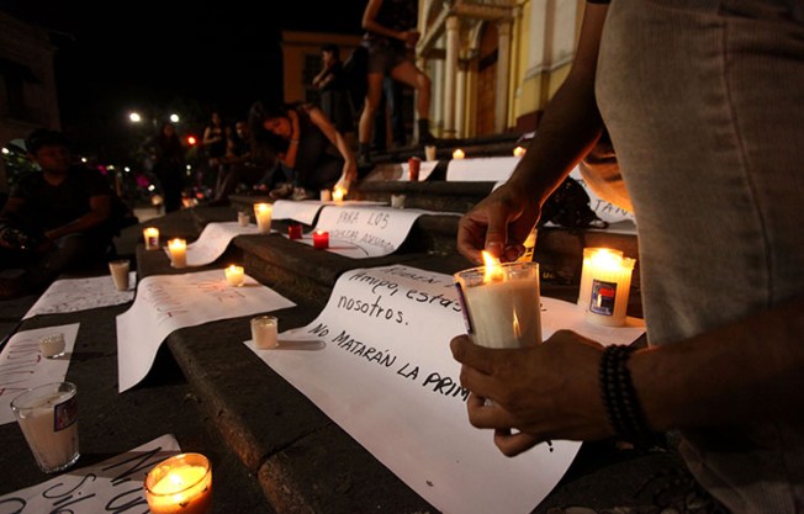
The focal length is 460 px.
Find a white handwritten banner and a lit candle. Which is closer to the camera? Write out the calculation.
White handwritten banner: pixel (181, 312), depth: about 101.0 cm
Lit candle: pixel (501, 303), depth: about 36.0 cm
Depths: 36.0 < 101.0
Closer: lit candle
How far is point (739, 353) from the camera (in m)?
0.266
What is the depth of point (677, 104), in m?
0.302
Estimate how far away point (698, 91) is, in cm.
29.3
